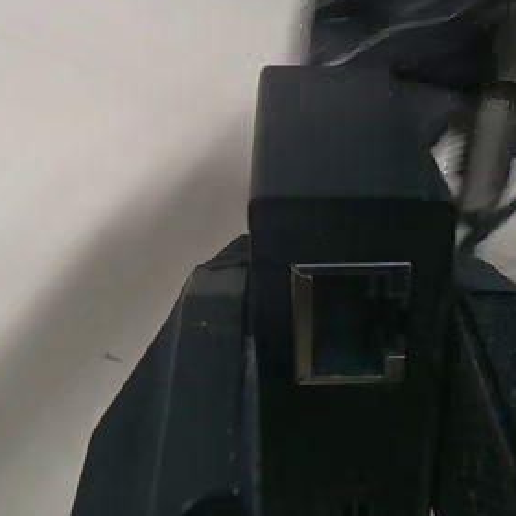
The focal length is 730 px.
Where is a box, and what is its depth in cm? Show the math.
Position in the image: (343, 310)
Edge pixels: (255, 339), (443, 339)
Apparent size = 443 − 255 = 188 px
True size ≈ 1.9 cm
Depth = focal length × true size / apparent size = 730 × 1.9 / 188 = 7.4 cm
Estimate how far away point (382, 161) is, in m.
0.078
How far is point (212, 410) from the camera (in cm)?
6.4
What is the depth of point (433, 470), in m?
0.080
